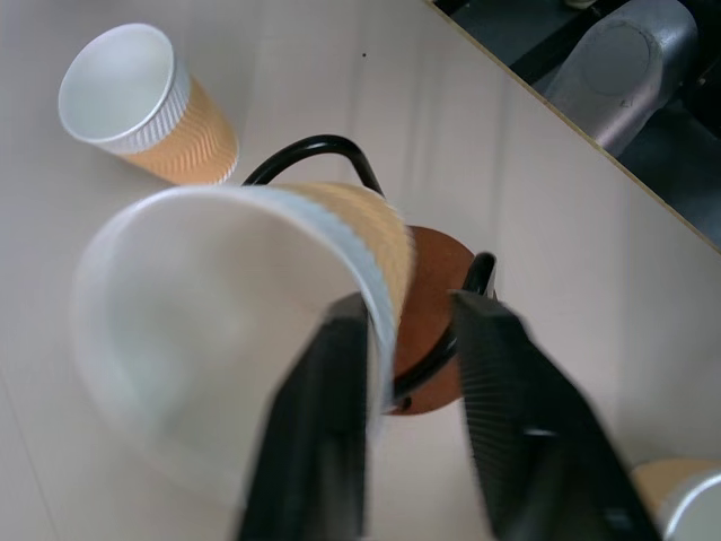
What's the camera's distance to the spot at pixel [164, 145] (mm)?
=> About 247 mm
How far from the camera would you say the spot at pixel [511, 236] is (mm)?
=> About 245 mm
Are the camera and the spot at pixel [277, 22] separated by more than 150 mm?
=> Yes
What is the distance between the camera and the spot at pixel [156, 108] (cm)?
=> About 22.6 cm
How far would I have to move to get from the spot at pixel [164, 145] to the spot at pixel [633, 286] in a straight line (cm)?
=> About 26.2 cm
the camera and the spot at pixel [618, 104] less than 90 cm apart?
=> Yes
